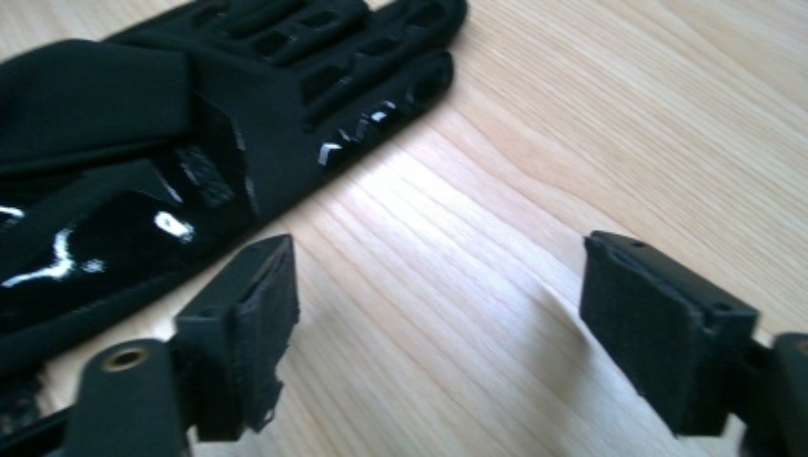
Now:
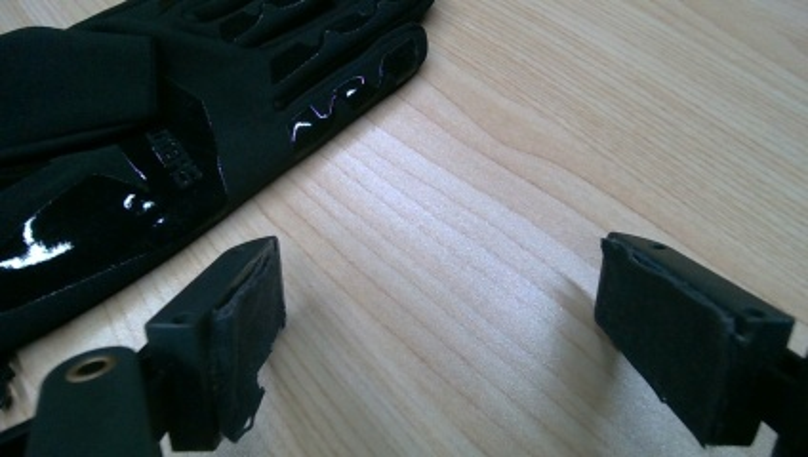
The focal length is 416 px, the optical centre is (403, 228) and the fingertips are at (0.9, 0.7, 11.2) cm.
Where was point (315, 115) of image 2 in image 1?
[343, 138]
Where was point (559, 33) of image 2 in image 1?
[584, 64]
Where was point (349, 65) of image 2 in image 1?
[379, 90]
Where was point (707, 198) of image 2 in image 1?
[726, 239]
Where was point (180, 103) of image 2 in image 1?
[211, 121]
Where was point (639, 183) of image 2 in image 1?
[660, 221]
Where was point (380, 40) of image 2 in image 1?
[409, 66]
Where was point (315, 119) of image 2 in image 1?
[343, 141]
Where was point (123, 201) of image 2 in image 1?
[154, 218]
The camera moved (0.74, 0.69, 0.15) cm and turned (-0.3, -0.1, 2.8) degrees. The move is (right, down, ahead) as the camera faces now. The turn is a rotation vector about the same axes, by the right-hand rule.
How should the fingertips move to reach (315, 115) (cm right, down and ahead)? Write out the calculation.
Match in image 1: (343, 138)
Lens distortion: small
Corrected for the turn = (343, 138) rotated by (0.3, 0.1, -2.8) degrees = (339, 139)
Disparity in x = 339 − 315 = 24 px
Pixels from centre = 339 − 403 = -64 px
Depth = (focal length × move right − pixels from centre × move ahead) ÷ disparity = (416 × 0.74 − (-64) × 0.15) ÷ 24 = (307.84 − (-9.6)) ÷ 24 = 317.44 ÷ 24 = 13.2 cm
Right of the camera = (x − centre x) × depth ÷ focal length = (315 − 403) × 13.2 ÷ 416 = -2.8 cm
Down from the camera = (y − centre y) × depth ÷ focal length = (115 − 228) × 13.2 ÷ 416 = -3.6 cm
From the fingertips = (right, down, depth) − fingertips = (-2.8, -3.6, 13.2) − (0.9, 0.7, 11.2) = (-3.7, -4.3, 2.0) cm
Between the fingers? no
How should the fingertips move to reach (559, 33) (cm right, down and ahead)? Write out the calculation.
Match in image 1: (584, 64)
Lens distortion: small
Corrected for the turn = (584, 64) rotated by (0.3, 0.1, -2.8) degrees = (577, 53)
Disparity in y = 53 − 33 = 20 px
Pixels from centre = 53 − 228 = -175 px
Depth = (focal length × move down − pixels from centre × move ahead) ÷ disparity = (416 × 0.69 − (-175) × 0.15) ÷ 20 = (287.04 − (-26.25)) ÷ 20 = 313.29 ÷ 20 = 15.7 cm
Right of the camera = (x − centre x) × depth ÷ focal length = (559 − 403) × 15.7 ÷ 416 = 5.9 cm
Down from the camera = (y − centre y) × depth ÷ focal length = (33 − 228) × 15.7 ÷ 416 = -7.4 cm
From the fingertips = (right, down, depth) − fingertips = (5.9, -7.4, 15.7) − (0.9, 0.7, 11.2) = (5.0, -8.1, 4.5) cm
Between the fingers? no
